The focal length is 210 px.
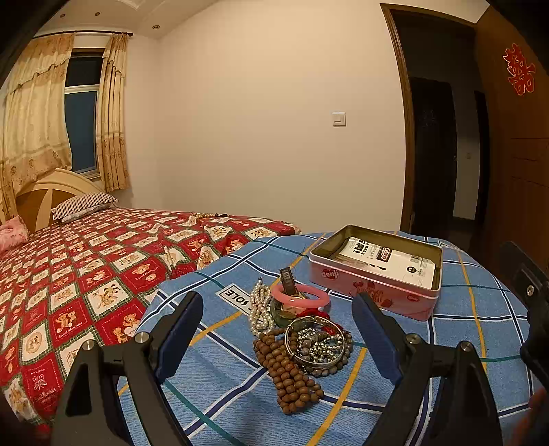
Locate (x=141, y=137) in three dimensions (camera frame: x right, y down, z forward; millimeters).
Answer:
(-1463, -1072, 1756)

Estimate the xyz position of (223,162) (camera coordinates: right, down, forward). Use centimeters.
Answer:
(-44.0, -62.4, 165.3)

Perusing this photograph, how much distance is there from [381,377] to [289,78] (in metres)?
1.628

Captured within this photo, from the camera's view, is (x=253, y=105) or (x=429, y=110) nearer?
(x=253, y=105)

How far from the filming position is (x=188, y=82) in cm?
150.0

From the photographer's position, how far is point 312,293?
11.49 inches

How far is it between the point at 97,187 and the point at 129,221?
125.2 cm

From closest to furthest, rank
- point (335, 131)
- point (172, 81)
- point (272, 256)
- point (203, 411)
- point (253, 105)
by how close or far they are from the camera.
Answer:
point (203, 411)
point (272, 256)
point (335, 131)
point (253, 105)
point (172, 81)

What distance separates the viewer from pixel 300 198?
149.6cm

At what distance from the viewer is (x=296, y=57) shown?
1.097m

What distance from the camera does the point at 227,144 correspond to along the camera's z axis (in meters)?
1.580

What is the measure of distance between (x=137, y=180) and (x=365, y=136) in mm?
2179

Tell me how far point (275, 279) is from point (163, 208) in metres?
2.317

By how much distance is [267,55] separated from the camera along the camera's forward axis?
1.162m

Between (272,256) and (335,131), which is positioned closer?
(272,256)

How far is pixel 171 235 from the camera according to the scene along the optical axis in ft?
1.764

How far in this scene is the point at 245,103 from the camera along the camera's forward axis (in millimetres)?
1388

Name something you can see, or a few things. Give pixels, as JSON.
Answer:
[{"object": "thin silver metal bangle", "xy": [314, 340]}, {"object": "red patterned bed", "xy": [86, 274]}, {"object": "blue checked cloth", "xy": [452, 312]}, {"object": "white pearl string", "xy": [260, 310]}, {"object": "pink plastic ring bangle", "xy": [300, 295]}]
